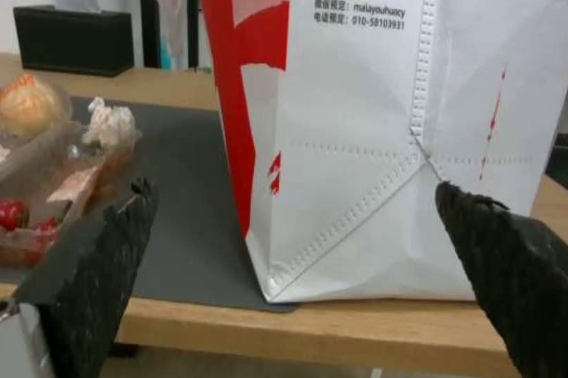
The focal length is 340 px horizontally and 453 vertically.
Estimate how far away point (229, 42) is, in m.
0.25
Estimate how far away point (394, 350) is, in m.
0.26
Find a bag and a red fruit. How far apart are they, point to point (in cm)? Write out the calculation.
Bag: at (386, 70), depth: about 21.9 cm
Red fruit: at (9, 211), depth: about 27.7 cm
Offset in the image plane: about 29.9 cm
Depth offset = 27.7 - 21.9 = 5.8 cm
Straight-line distance = sqrt(offset in the image plane^2 + depth offset^2) = sqrt(29.9^2 + 5.8^2) = 30.5 cm
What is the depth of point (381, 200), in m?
0.24
